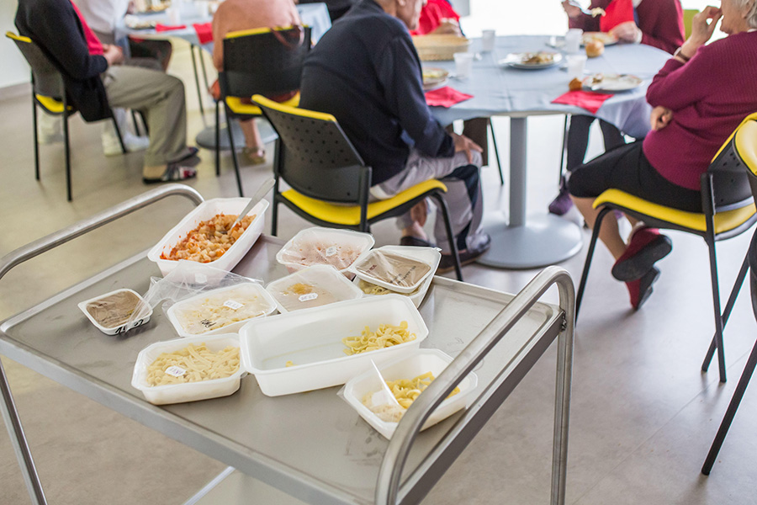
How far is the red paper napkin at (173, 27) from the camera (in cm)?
373.1
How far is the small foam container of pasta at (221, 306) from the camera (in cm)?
118.9
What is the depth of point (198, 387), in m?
0.978
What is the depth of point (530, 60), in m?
2.551
